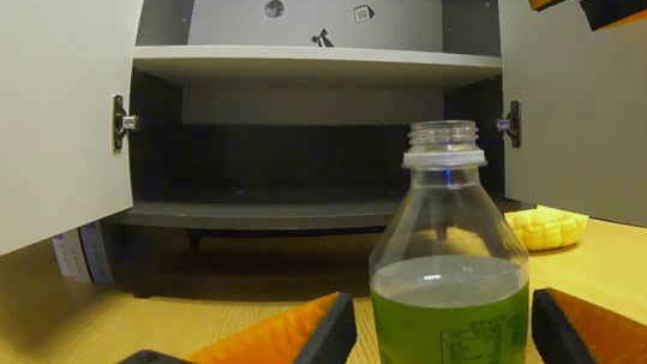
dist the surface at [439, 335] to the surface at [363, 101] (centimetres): 61.7
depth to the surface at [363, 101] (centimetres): 68.7
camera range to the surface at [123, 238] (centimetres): 47.0
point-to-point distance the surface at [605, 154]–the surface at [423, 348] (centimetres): 28.5
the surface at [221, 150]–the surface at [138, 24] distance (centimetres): 32.8
